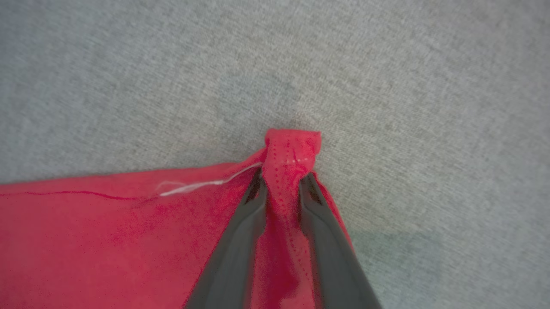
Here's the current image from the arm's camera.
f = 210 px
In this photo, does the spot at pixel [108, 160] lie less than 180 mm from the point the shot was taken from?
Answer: Yes.
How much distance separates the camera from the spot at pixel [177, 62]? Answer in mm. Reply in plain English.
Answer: The spot at pixel [177, 62] lies at roughly 92 mm from the camera.
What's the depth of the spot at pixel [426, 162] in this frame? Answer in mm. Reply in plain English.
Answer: From where the picture was taken, the spot at pixel [426, 162] is about 98 mm away.
